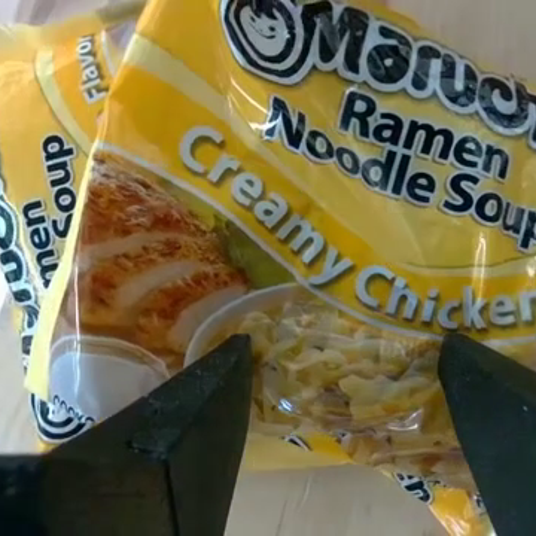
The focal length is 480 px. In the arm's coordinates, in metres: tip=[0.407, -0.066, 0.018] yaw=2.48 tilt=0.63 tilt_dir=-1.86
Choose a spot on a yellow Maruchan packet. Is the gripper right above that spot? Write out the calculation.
Yellow Maruchan packet: pixel (356, 200)
Going straight down, the gripper lands at: (351, 356)
Error right in the picture ~ 0.007 m
Error up in the picture ~ 0.026 m
Picture right, in the arm's axes = (cos(yaw), sin(yaw)) = (cos(2.48), sin(2.48)) = (-0.789, 0.614)
Picture up, in the arm's axes = (-sin(yaw), cos(yaw)) = (-0.614, -0.789)
Move = error right * picture right + error up * picture up = 0.007 * (-0.789, 0.614) + 0.026 * (-0.614, -0.789) = (-0.021, -0.016) m
Goal = tip + move = (0.407, -0.066) + (-0.021, -0.016) = (0.386, -0.082) m
Length of the move = sqrt((-0.021)**2 + (-0.016)**2) = 0.026 m
Lined up (within 0.02 m)? 0.026 >= 0.02, so no
